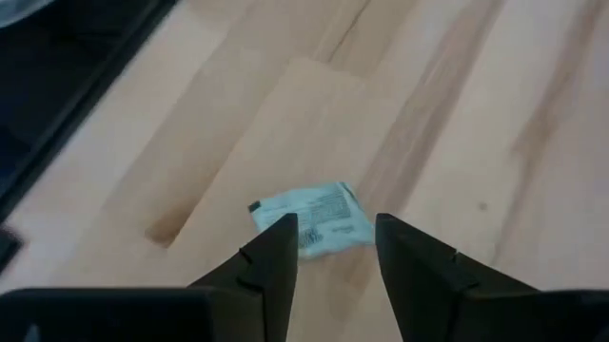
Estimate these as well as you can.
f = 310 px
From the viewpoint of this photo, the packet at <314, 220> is 15.3 centimetres away.
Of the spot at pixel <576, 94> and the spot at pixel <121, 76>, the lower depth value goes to the spot at pixel <576, 94>.
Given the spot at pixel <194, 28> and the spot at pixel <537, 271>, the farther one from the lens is the spot at pixel <194, 28>.
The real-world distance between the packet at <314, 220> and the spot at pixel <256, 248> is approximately 7.8 centimetres.
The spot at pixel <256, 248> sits 7.7 centimetres from the camera.
